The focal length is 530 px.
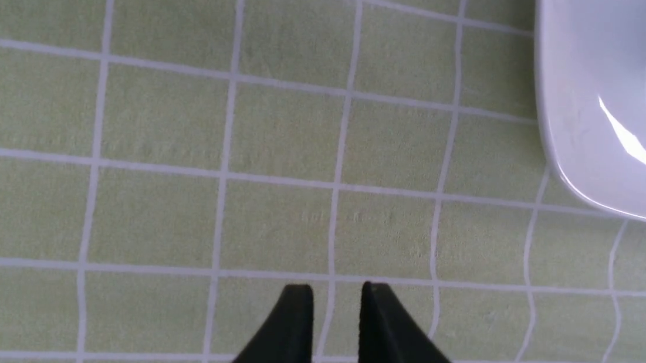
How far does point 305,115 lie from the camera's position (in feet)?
0.736

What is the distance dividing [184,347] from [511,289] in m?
0.154

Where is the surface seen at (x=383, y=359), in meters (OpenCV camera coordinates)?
(0.010, 0.029, 0.087)

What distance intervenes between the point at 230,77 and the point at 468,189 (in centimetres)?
11.9

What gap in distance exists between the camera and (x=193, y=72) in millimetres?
211

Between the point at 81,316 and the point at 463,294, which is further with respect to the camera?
the point at 463,294

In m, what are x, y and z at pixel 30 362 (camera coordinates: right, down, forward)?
(-0.113, 0.070, 0.204)

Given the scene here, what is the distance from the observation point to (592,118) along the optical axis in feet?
0.832

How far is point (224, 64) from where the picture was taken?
0.702 ft

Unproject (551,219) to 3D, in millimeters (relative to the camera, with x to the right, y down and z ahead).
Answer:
(111, 18, 260)

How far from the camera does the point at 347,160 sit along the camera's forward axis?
23.1 cm

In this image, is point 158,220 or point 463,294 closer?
point 158,220

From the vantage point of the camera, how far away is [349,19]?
8.89 inches

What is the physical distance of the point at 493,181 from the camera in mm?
250

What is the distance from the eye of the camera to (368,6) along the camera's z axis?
22.7 centimetres

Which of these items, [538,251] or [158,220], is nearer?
[158,220]

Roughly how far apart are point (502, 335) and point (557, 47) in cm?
13.6

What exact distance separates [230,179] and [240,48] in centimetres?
5.3

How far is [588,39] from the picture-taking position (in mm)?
251

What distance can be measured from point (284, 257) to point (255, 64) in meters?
0.082

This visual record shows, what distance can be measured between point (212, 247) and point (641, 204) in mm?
203
